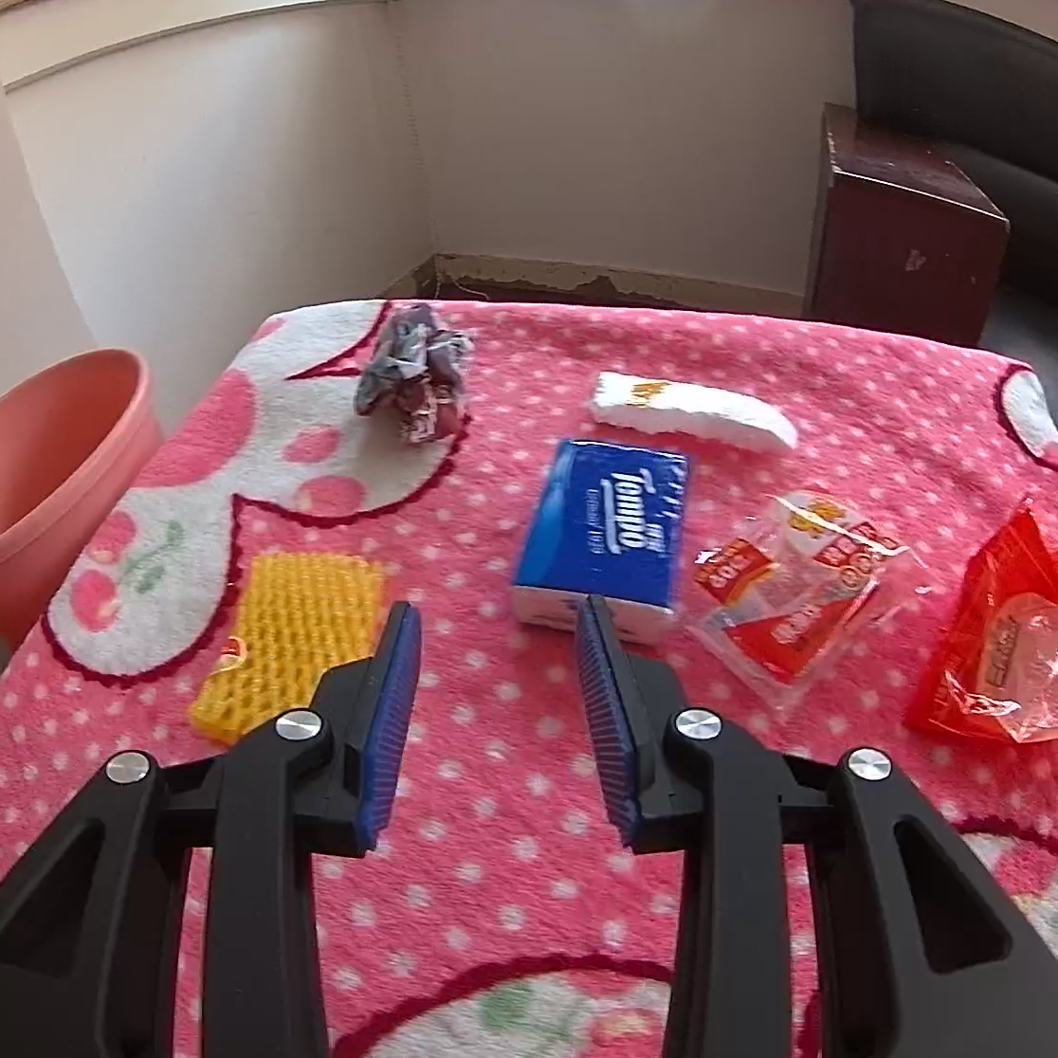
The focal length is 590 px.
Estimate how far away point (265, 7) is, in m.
0.777
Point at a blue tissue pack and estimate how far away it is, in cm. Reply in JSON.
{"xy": [604, 538], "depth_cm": 19.2}
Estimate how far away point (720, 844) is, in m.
0.053
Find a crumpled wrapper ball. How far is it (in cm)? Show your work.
Position in the image: (414, 381)
Opposite edges: (370, 356), (465, 396)
Apparent size = √((465 - 370)² + (396 - 356)²) = 103 px
Actual size ≈ 4.8 cm
Distance = focal length × actual size / apparent size = 590 × 4.8 / 103 = 27.5 cm
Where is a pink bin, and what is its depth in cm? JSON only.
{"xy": [40, 485], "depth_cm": 37.8}
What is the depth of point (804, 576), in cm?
16.8
